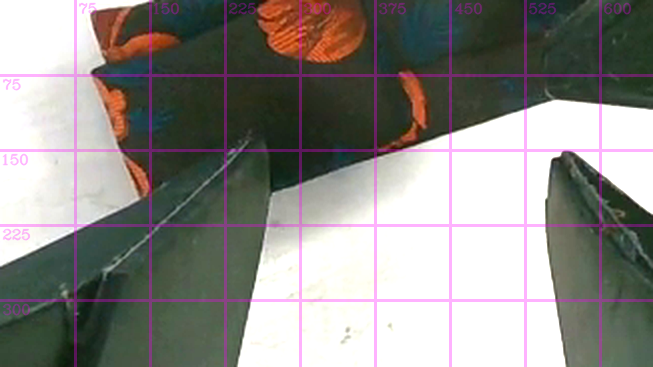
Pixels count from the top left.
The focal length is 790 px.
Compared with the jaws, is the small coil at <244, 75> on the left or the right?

left

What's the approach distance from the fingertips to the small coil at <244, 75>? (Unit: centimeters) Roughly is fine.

approx. 3 centimeters

